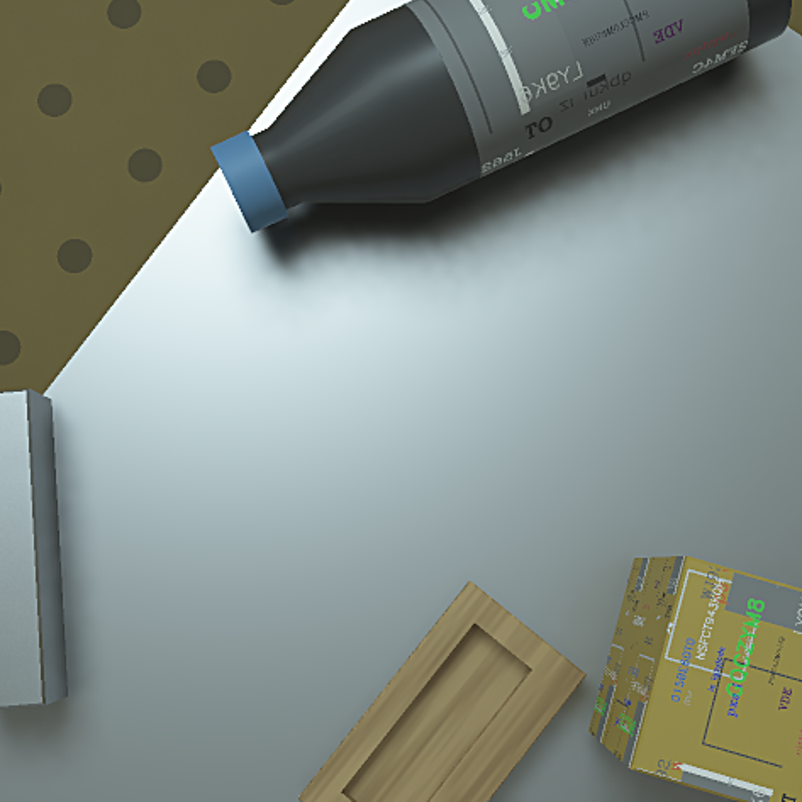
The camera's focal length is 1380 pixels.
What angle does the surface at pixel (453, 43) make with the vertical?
approx. 84 degrees
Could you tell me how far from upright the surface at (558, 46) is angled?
approx. 68 degrees
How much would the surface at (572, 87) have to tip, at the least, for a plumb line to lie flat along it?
approx. 42 degrees
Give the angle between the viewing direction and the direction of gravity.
approx. 7 degrees
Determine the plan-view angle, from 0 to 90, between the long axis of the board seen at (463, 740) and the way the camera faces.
approx. 40 degrees
